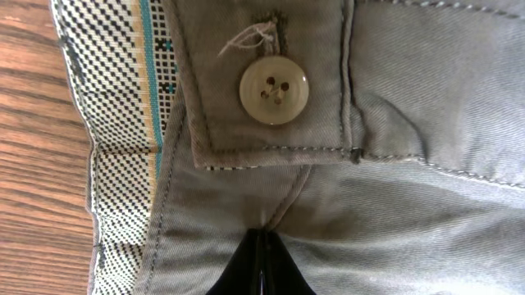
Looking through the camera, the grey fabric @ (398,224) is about nine centimetres away.
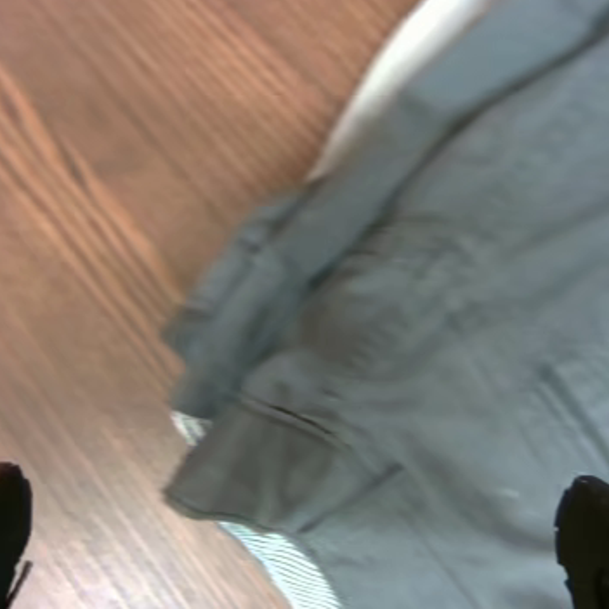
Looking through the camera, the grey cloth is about seventeen centimetres away.
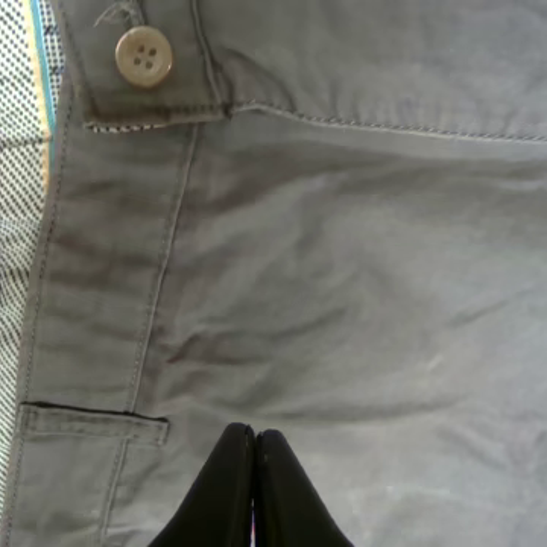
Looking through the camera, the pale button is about fourteen centimetres away.
